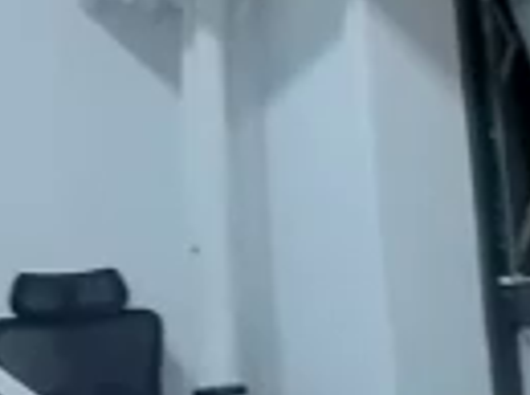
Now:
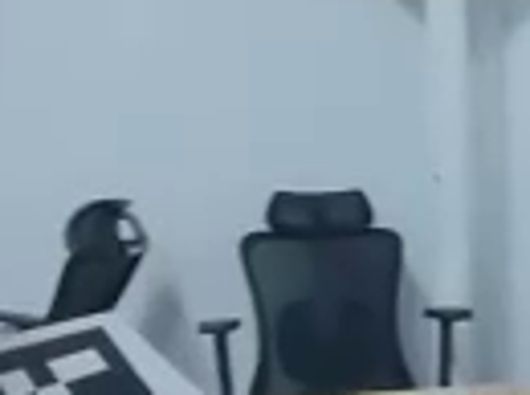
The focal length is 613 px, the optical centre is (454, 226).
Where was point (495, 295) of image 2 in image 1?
[263, 368]
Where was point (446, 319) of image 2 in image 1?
out of view
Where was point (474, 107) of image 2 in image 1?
[233, 176]
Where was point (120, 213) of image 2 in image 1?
out of view
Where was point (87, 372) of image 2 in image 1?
out of view
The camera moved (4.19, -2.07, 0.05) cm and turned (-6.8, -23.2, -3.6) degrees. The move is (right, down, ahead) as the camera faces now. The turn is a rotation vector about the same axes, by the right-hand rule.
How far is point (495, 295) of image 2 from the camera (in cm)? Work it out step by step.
In image 1: (263, 368)
Lens distortion: too large to triangulate
Estimated depth ≈ 193.1 cm
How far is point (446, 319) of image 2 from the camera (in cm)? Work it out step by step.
In image 1: out of view, so can't triangulate
Estimated depth ≈ 154.9 cm
